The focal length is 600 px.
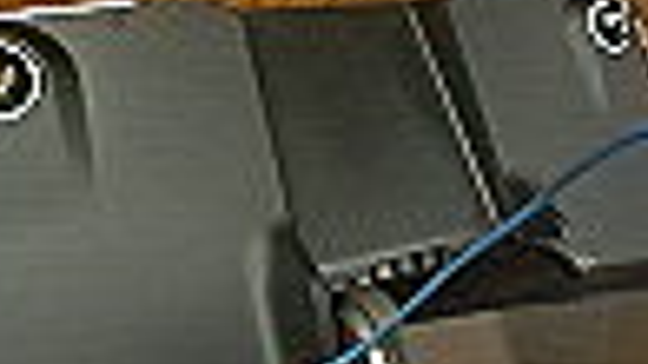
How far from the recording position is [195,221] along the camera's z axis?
1.375 feet

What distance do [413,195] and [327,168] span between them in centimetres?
7.6

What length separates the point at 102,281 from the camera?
1.315 feet

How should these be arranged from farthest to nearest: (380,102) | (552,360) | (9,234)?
(380,102) → (9,234) → (552,360)

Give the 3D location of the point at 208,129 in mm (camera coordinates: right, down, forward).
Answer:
(-83, -39, 438)

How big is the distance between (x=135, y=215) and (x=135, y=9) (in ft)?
0.51

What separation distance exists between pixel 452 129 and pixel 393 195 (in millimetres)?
93

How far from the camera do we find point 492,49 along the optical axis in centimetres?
53.6

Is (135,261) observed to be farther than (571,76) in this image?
No

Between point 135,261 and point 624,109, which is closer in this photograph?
point 135,261

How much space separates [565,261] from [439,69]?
0.756 ft

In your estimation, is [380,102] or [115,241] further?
[380,102]

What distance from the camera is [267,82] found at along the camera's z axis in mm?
501

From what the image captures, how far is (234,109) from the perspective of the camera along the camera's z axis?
0.45 metres

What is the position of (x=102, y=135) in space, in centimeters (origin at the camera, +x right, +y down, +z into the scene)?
(-15.0, -3.2, 42.1)

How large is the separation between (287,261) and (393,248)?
0.333 feet

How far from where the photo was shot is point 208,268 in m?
0.41

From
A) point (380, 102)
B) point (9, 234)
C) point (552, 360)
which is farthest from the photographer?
point (380, 102)

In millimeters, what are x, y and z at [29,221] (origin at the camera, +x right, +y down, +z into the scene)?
(-186, 25, 398)

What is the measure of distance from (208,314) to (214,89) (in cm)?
16.1

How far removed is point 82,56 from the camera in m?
0.43

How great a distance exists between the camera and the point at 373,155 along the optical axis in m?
0.50

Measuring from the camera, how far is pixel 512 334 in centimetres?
26.0
